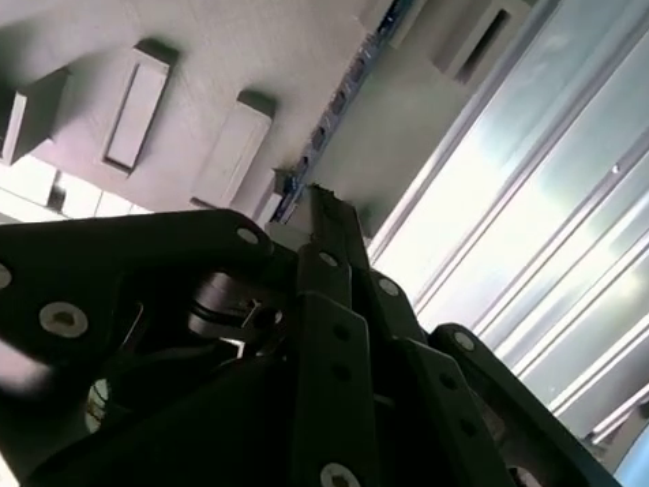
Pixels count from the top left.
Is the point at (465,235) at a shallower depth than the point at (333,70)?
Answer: Nope.
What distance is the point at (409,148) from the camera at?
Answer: 253mm.
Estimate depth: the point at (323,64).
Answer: 233mm.
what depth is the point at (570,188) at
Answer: 271mm.
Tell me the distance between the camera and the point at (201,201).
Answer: 253mm.
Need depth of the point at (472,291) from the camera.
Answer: 300mm.
